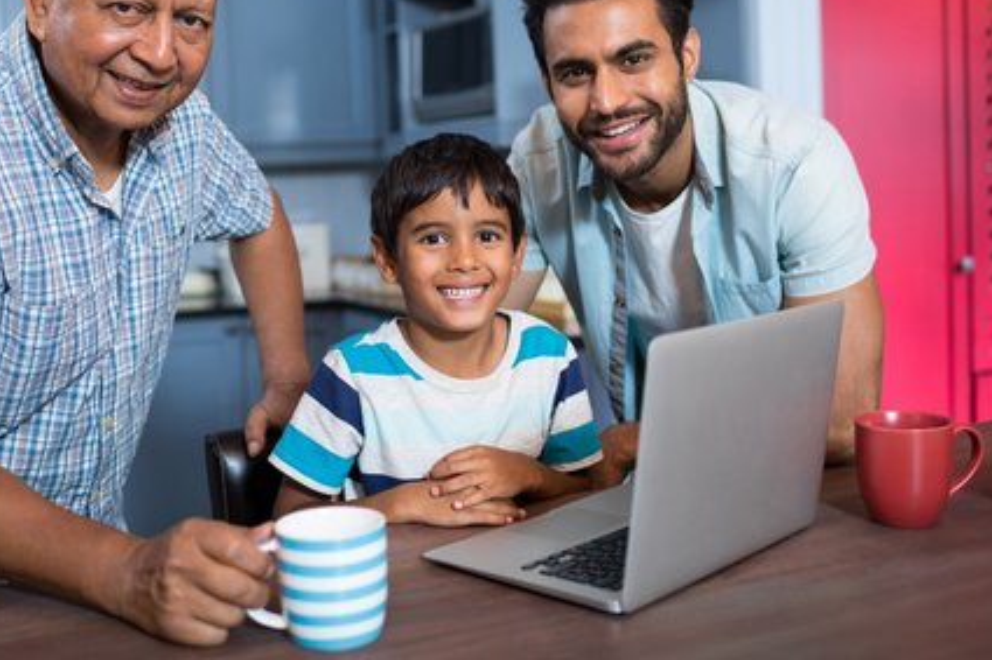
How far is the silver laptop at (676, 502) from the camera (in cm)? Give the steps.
Edges: (534, 592), (841, 305)
Real span ≈ 35.2 cm
Apparent span = √((841 − 534)² + (592 − 305)²) = 420 px
Focal length ≈ 1210 px
Distance = focal length × real span / apparent span = 1210 × 35.2 / 420 = 101.4 cm
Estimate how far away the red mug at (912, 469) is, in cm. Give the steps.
Edges: (854, 461), (983, 461)
Real span ≈ 12.1 cm
Apparent span = 983 − 854 = 129 px
Distance = focal length × real span / apparent span = 1210 × 12.1 / 129 = 113.5 cm
